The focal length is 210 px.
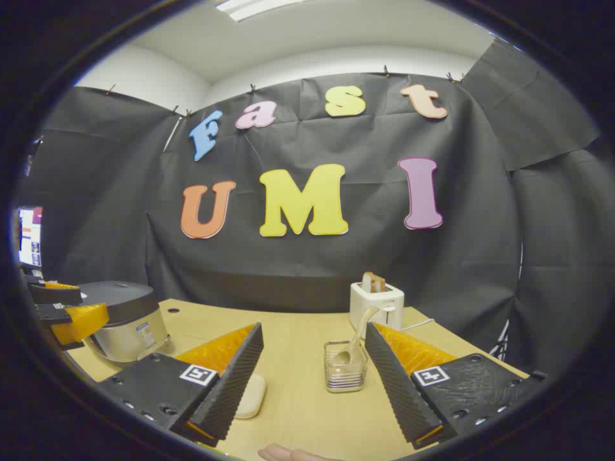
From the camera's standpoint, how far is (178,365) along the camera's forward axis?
0.062 meters

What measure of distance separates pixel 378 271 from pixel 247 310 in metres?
0.548

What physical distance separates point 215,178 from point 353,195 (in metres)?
0.668

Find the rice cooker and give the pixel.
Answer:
(123, 320)

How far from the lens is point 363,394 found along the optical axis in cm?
24.8

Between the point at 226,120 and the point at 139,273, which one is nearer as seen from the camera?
the point at 139,273

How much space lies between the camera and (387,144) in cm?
73.9

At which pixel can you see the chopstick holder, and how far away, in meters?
(346, 367), 0.273 meters

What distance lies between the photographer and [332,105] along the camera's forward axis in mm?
840

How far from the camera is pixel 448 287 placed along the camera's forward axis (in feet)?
2.045

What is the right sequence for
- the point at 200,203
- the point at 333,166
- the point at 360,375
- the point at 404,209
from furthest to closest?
the point at 200,203 → the point at 333,166 → the point at 404,209 → the point at 360,375

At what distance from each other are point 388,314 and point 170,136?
5.186 ft

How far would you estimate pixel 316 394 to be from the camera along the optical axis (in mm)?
263

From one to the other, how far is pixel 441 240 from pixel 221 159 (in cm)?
106.7

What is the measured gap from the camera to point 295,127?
0.875 metres

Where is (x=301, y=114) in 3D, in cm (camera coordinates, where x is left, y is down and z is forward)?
(3.2, -63.7, 88.1)

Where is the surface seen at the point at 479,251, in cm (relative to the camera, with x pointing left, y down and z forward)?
(-63.7, 7.0, 58.8)

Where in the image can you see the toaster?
(377,303)

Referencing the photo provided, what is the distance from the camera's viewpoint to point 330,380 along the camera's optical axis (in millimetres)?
266

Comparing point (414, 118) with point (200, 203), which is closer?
point (414, 118)
